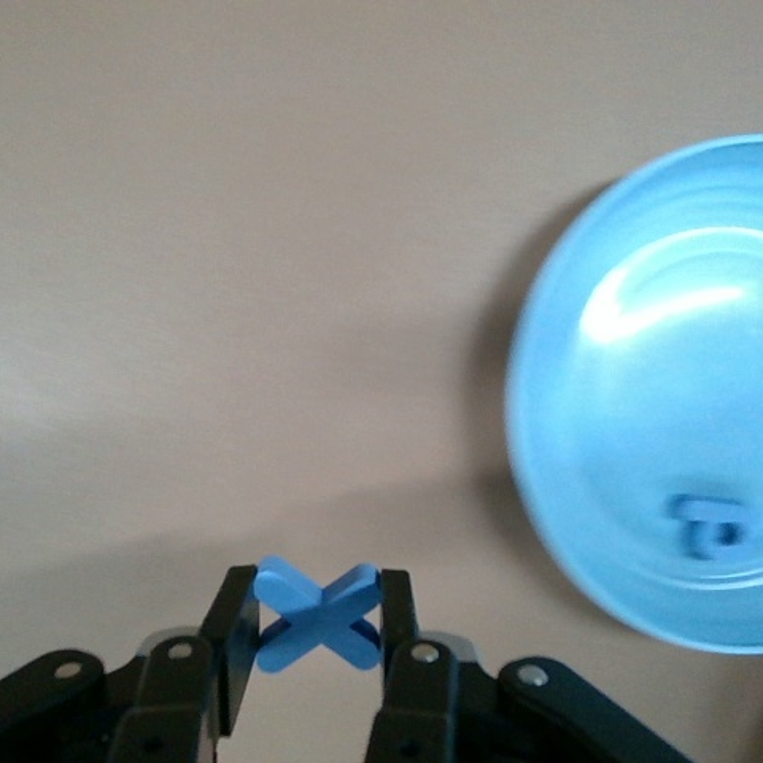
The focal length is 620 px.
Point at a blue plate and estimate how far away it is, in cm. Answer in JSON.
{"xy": [685, 372], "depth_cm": 25.2}
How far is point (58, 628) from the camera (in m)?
0.243
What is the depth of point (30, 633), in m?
0.242
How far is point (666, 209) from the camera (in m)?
0.239
